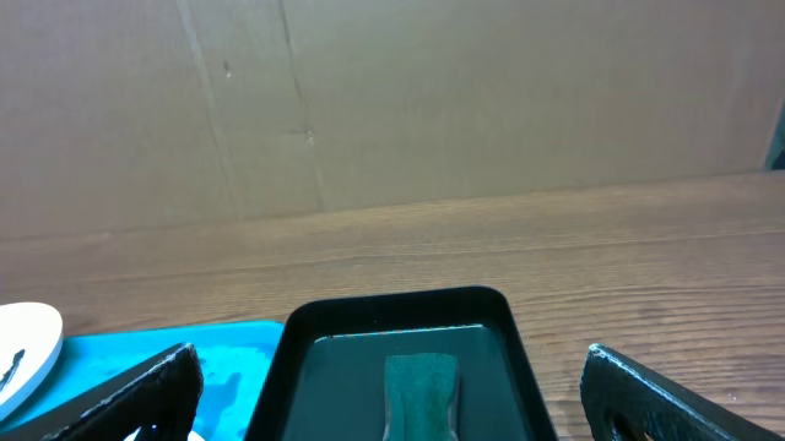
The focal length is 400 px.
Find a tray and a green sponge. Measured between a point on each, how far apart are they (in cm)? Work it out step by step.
Tray: at (323, 393), depth ≈ 31.0 cm
Green sponge: at (421, 374), depth ≈ 28.5 cm
Gap in the image plane ≈ 7.9 cm
Depth gap = 31.0 - 28.5 = 2.5 cm
Straight-line distance = √(gap in the image plane² + depth gap²) = √(7.9² + 2.5²) = 8.3 cm
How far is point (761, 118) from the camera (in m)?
0.56
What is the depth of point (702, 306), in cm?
35.0
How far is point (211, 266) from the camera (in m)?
0.53
